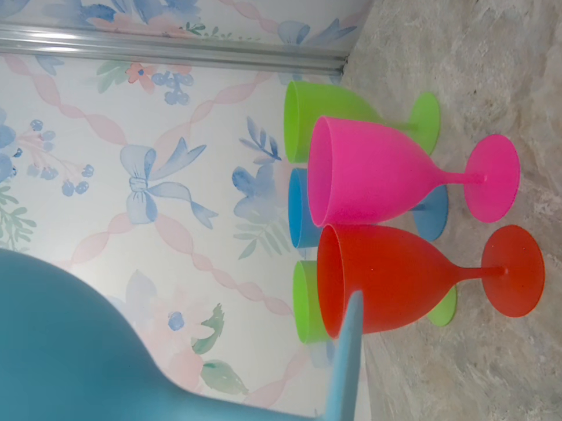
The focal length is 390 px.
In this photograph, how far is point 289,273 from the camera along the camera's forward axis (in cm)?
73.4

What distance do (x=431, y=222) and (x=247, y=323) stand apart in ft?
1.27

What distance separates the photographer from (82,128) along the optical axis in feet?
2.52

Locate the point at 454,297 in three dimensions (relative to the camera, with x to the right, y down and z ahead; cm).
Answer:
(19.0, 9.0, 40.1)

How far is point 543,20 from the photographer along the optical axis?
30.2 centimetres

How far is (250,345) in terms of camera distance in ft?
2.25

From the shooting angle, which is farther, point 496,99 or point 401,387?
point 401,387

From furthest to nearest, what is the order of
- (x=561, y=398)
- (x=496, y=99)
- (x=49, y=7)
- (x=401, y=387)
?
(x=49, y=7) → (x=401, y=387) → (x=496, y=99) → (x=561, y=398)

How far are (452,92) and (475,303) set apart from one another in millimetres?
211

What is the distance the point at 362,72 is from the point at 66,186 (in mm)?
548

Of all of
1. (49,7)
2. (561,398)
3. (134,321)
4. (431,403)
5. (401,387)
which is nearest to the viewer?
(561,398)

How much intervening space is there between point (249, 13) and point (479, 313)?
63.5cm

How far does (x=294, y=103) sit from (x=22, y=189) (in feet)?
1.77

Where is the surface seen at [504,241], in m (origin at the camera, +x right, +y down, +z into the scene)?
(0.200, 0.027, 0.330)

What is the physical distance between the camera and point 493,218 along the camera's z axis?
1.134 ft

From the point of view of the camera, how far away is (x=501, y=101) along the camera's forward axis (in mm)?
346

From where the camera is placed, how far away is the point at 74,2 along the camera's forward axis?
28.96 inches

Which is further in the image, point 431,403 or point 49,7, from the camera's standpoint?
point 49,7

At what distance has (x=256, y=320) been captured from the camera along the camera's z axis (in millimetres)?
700

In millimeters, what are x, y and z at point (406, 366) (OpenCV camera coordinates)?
(175, 206, 511)

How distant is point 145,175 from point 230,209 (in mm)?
163

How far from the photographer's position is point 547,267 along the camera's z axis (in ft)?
0.93

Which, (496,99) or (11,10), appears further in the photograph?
(11,10)
